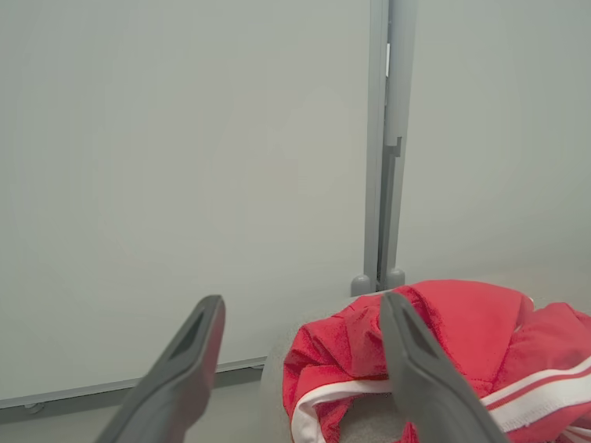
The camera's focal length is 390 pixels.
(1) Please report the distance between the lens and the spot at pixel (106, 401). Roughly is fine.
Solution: 0.80 meters
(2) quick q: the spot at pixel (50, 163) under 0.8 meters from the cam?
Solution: Yes
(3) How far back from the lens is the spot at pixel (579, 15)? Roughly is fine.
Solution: 0.68 meters
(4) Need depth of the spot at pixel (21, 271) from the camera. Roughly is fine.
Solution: 0.64 meters
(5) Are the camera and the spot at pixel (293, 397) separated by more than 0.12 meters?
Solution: Yes
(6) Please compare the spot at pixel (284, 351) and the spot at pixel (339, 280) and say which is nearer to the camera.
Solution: The spot at pixel (284, 351)
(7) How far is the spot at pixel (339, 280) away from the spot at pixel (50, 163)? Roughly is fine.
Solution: 0.54 meters
